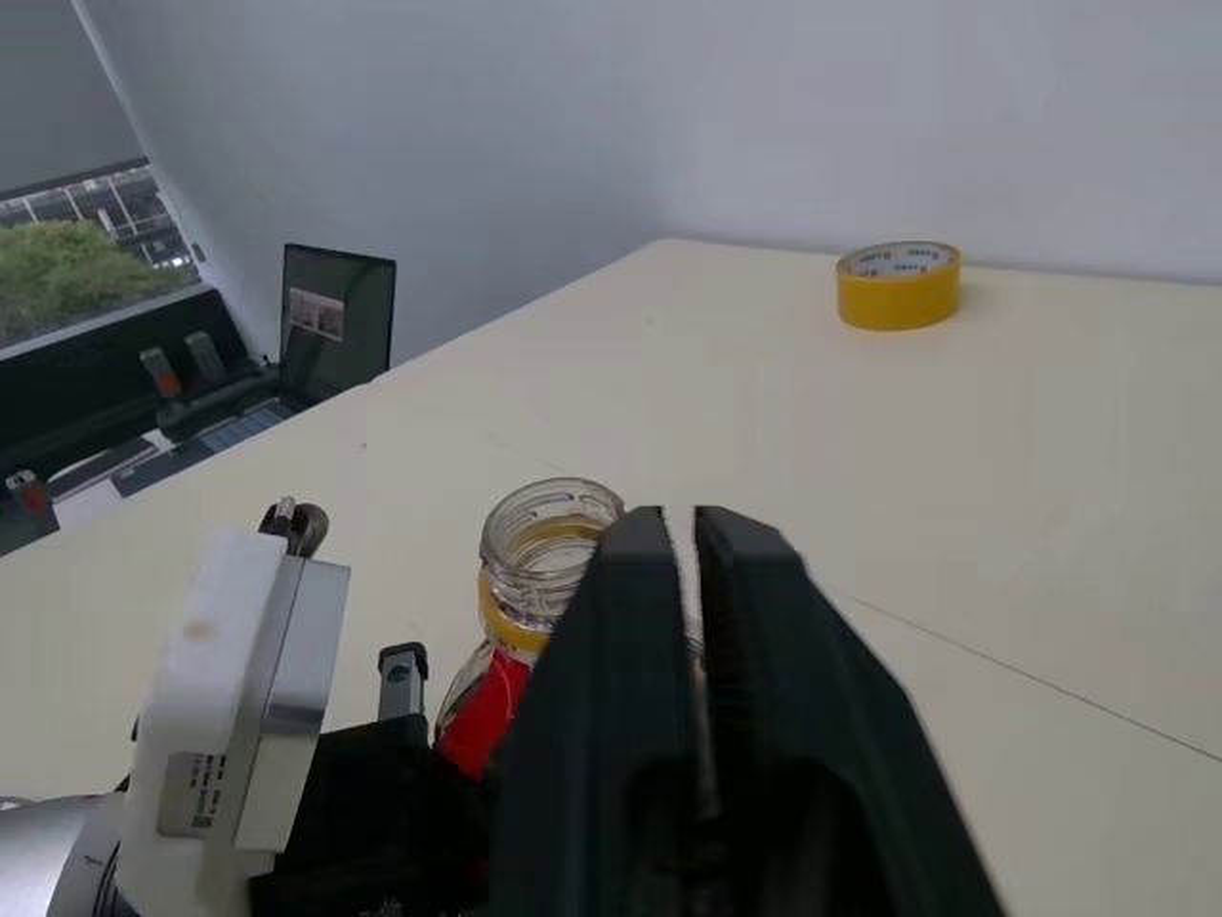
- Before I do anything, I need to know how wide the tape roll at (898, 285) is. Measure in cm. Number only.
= 8.7
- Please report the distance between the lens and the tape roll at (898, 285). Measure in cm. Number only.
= 55.8
